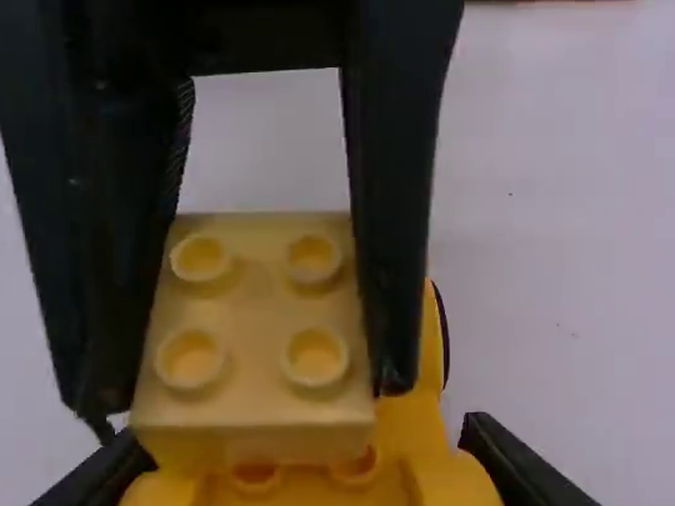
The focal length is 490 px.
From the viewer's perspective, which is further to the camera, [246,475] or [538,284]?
[538,284]

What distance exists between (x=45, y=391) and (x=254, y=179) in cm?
10.2

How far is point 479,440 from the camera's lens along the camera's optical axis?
0.085 meters

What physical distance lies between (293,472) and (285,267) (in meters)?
0.032

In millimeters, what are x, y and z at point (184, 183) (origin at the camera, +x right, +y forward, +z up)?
(-59, 188, 27)

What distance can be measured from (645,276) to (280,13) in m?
0.128

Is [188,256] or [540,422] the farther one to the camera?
[540,422]

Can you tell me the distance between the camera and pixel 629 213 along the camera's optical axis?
17.2 centimetres

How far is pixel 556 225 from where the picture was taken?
0.168m

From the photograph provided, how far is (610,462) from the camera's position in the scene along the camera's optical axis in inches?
4.22

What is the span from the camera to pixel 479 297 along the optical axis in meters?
0.144

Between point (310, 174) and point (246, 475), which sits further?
point (310, 174)

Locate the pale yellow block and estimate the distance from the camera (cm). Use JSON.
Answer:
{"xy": [259, 301], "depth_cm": 7.2}

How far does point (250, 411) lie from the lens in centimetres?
6.4

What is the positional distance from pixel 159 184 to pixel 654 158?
195 millimetres

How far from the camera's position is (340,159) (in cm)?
20.0

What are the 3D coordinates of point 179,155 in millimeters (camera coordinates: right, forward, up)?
(-29, 90, 18)

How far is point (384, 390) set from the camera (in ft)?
0.205
